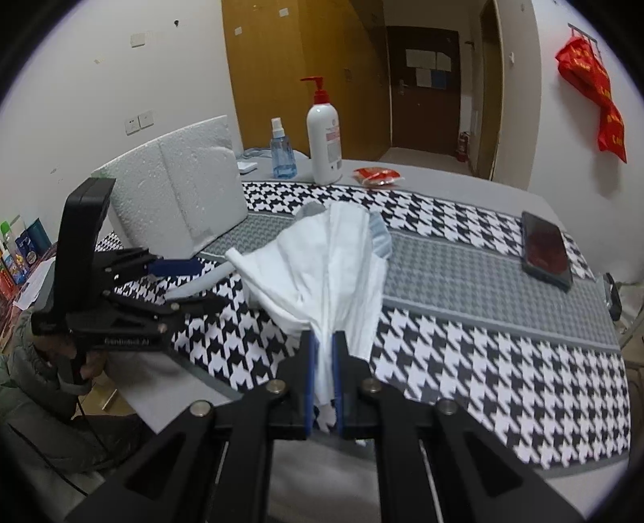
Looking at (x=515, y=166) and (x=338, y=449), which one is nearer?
(x=338, y=449)

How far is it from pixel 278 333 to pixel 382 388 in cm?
13.4

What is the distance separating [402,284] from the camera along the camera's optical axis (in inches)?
8.83

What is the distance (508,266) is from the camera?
0.740 ft

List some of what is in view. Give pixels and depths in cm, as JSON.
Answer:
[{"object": "table", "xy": [462, 281], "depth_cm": 21.8}, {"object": "white cloth", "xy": [330, 262], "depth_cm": 14.2}]

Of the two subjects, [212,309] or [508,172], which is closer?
[212,309]

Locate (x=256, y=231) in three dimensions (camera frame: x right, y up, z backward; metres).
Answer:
(-0.089, 0.042, -0.327)

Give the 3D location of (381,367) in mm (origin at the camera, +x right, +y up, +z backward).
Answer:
(43, -75, -162)

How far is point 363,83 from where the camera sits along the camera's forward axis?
6.490 feet

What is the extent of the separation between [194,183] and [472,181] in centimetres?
48.9

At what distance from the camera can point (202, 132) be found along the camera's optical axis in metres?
0.247

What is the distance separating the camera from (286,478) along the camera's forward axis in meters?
0.105

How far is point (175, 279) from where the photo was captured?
0.869 ft

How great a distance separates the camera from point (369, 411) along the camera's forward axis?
0.222 feet

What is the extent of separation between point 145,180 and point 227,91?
163.5 centimetres

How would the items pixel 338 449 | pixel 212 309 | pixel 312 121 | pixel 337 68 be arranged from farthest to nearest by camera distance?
pixel 337 68
pixel 312 121
pixel 212 309
pixel 338 449

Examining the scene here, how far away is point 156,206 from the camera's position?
229 millimetres

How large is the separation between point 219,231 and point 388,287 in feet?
0.775
